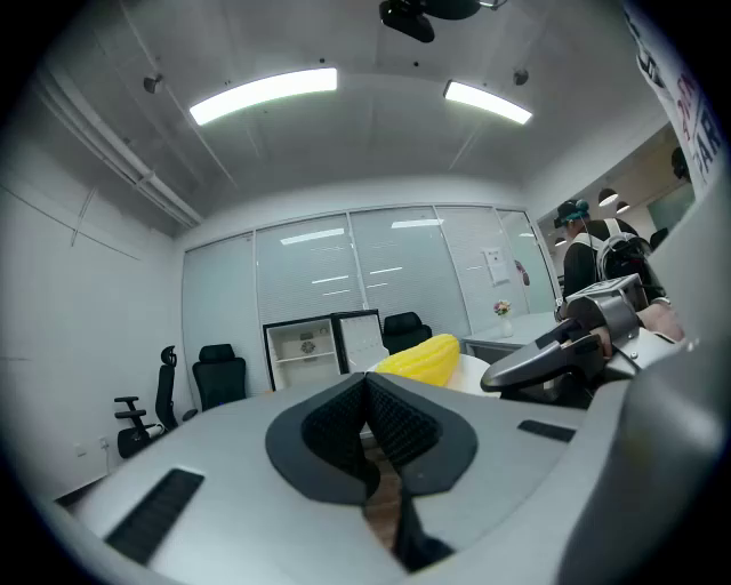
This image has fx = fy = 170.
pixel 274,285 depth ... 159.0 centimeters
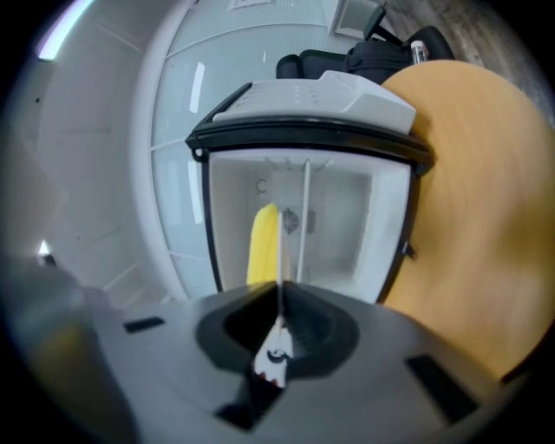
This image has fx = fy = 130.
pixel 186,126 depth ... 77.8 centimeters
